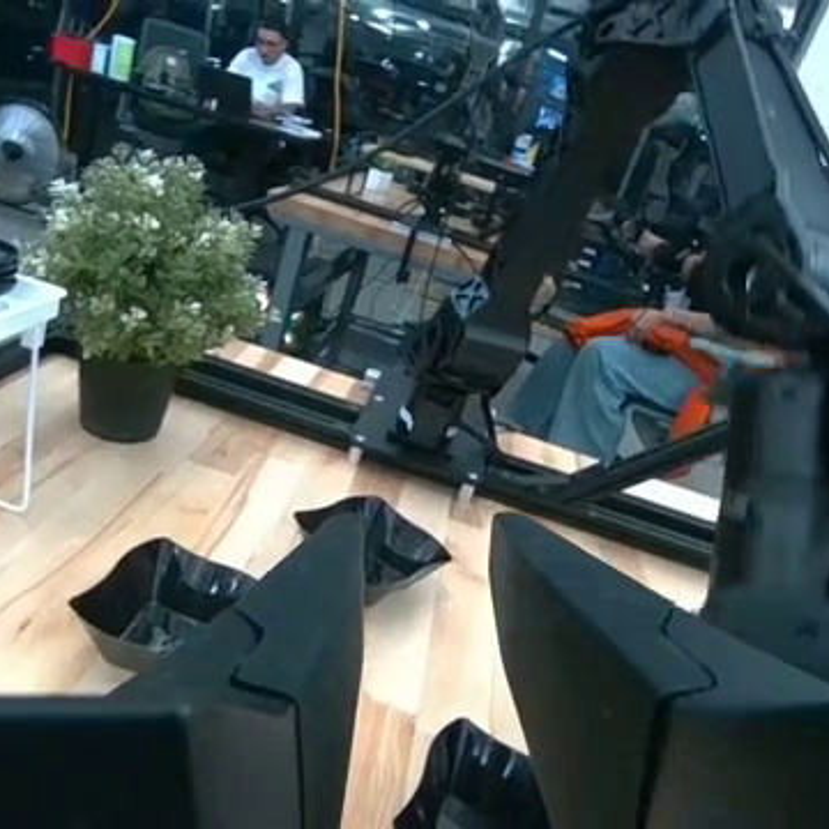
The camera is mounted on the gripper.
**Question:** What distance is the glossy black plate @ (166, 590) from the robot's fingertips in centimeters? A rough figure will do. Answer in JSON.
**Answer:** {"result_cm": 36}

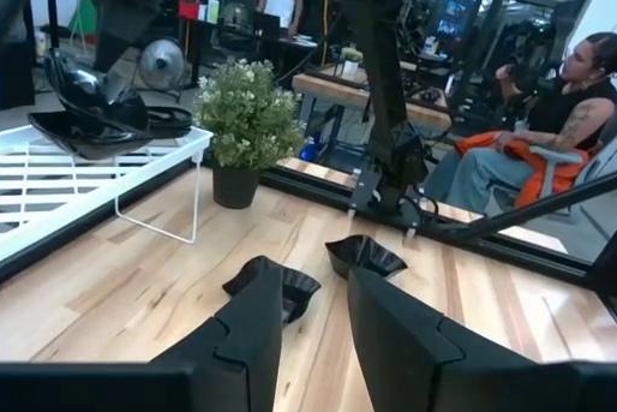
**Question:** What distance is the leaf-shaped dish @ (355, 251) from the robot's fingertips in centimeters? A rough figure will do. Answer in JSON.
**Answer:** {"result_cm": 44}

